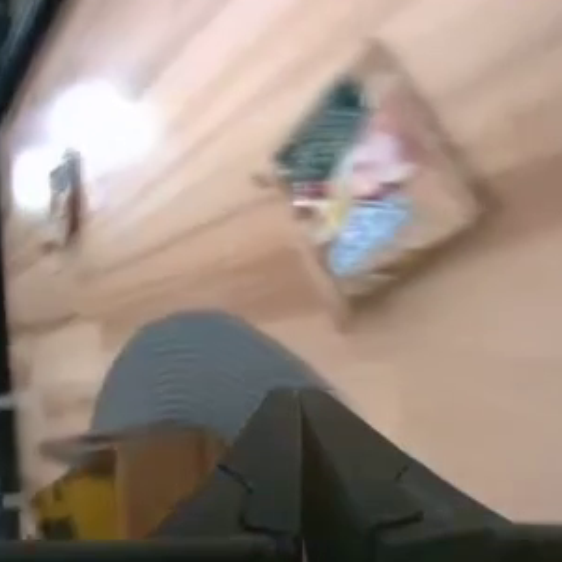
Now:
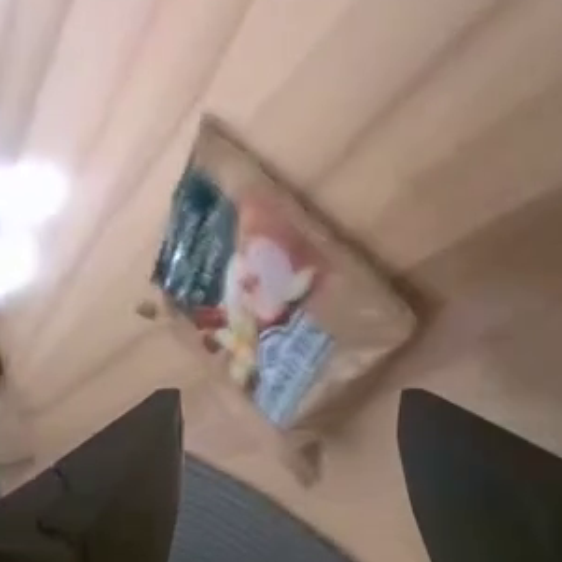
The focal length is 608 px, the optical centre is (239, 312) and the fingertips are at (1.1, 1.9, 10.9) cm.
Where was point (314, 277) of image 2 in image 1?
[416, 169]
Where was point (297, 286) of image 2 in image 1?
[400, 173]
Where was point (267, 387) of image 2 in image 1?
[342, 246]
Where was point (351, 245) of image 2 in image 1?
[452, 152]
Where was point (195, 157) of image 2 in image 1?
[352, 69]
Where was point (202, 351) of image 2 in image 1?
[294, 219]
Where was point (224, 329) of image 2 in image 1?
[323, 200]
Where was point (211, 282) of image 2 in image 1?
[329, 163]
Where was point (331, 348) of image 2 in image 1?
[408, 221]
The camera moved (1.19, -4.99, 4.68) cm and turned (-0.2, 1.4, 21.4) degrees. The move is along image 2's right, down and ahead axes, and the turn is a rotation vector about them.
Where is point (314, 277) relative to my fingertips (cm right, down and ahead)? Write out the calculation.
Match in image 1: (416, 169)
Lens distortion: small
Corrected for the turn = (416, 169) rotated by (0.2, -1.4, -21.4) degrees = (336, 116)
Disparity in y = 116 - 277 = -161 px
Pixels from centre = 116 - 312 = -196 px
Depth = (focal length * move down - pixels from centre * move ahead) / disparity = (608 * (-4.99) - (-196) * 4.68) / (-161) = (-3033.92 - (-917.28)) / (-161) = -2116.64 / (-161) = 13.1 cm
Right of the camera = (x - centre x) * depth / focal length = (314 - 239) * 13.1 / 608 = 1.6 cm
Down from the camera = (y - centre y) * depth / focal length = (277 - 312) * 13.1 / 608 = -0.8 cm
Offset = (right, down, depth) - fingertips = (1.6, -0.8, 13.1) - (1.1, 1.9, 10.9) = (0.5, -2.7, 2.2) cm
Would the fingertips close on that exact spot? no
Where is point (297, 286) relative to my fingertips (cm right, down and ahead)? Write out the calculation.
Match in image 1: (400, 173)
Lens distortion: small
Corrected for the turn = (400, 173) rotated by (0.2, -1.4, -21.4) degrees = (323, 125)
Disparity in y = 125 - 286 = -161 px
Pixels from centre = 125 - 312 = -187 px
Depth = (focal length * move down - pixels from centre * move ahead) / disparity = (608 * (-4.99) - (-187) * 4.68) / (-161) = (-3033.92 - (-875.16)) / (-161) = -2158.76 / (-161) = 13.4 cm
Right of the camera = (x - centre x) * depth / focal length = (297 - 239) * 13.4 / 608 = 1.3 cm
Down from the camera = (y - centre y) * depth / focal length = (286 - 312) * 13.4 / 608 = -0.6 cm
Offset = (right, down, depth) - fingertips = (1.3, -0.6, 13.4) - (1.1, 1.9, 10.9) = (0.2, -2.5, 2.5) cm
Would the fingertips close on that exact spot? no
